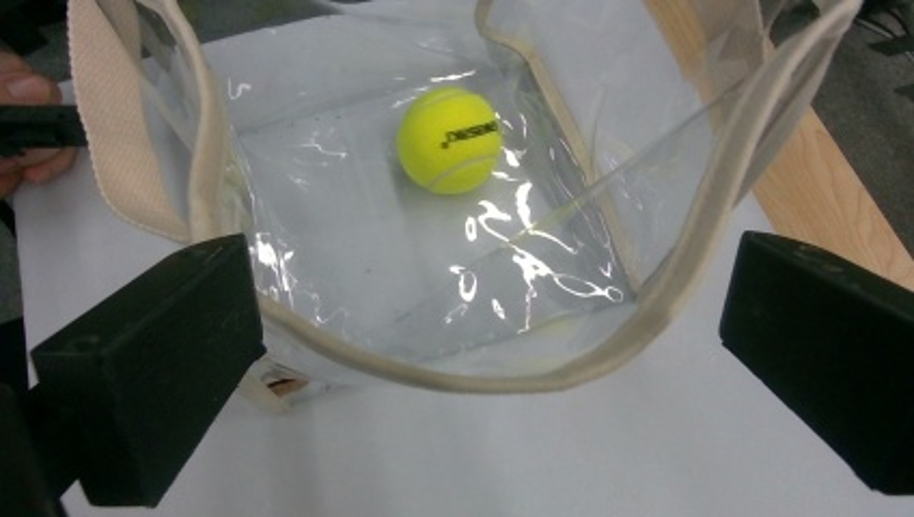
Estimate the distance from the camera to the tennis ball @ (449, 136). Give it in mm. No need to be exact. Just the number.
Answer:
284
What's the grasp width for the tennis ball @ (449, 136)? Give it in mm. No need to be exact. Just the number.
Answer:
66
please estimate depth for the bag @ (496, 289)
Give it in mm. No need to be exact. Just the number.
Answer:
309
